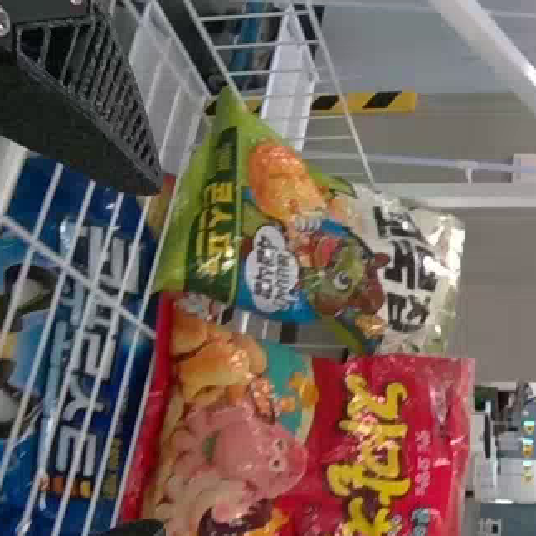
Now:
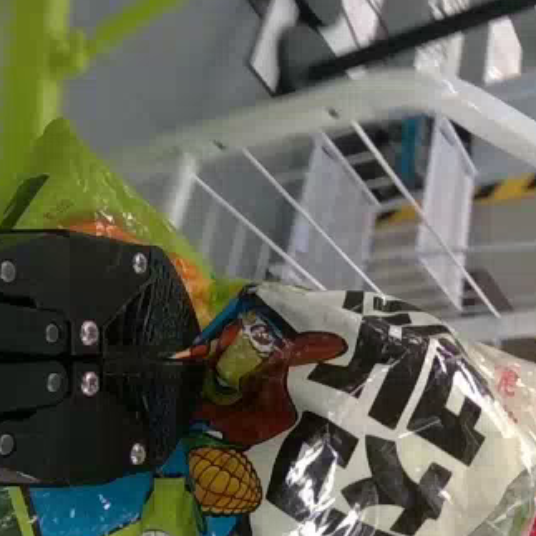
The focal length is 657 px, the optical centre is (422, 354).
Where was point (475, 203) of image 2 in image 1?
[314, 110]
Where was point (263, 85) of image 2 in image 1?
out of view
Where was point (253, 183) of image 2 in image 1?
hidden
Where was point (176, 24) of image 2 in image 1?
out of view
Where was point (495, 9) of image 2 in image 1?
out of view
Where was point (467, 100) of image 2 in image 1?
out of view
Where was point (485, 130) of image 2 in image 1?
out of view
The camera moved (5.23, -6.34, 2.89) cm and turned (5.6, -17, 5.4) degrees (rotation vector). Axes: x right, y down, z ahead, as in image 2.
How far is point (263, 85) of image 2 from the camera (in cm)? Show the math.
In image 1: out of view, so can't triangulate
Depth by eye ≈ 195.5 cm
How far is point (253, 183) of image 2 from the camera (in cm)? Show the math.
In image 1: hidden, so can't triangulate
Depth by eye ≈ 192.3 cm
